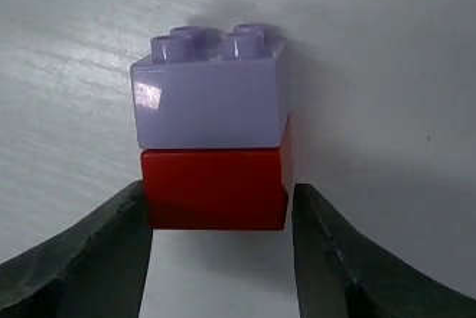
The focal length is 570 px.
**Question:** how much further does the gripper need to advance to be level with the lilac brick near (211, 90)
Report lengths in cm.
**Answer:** 0.6 cm

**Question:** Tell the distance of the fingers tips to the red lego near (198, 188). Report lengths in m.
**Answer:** 0.016 m

